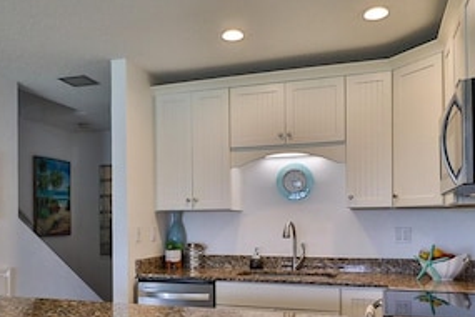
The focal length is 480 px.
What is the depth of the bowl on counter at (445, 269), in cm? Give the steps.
Endpoints: (422, 270), (469, 260)
Actual size ~ 32.7 cm
Apparent size = sqrt((469 - 422)**2 + (270 - 260)**2) = 48 px
Depth = focal length * actual size / apparent size = 480 * 32.7 / 48 = 327.0 cm
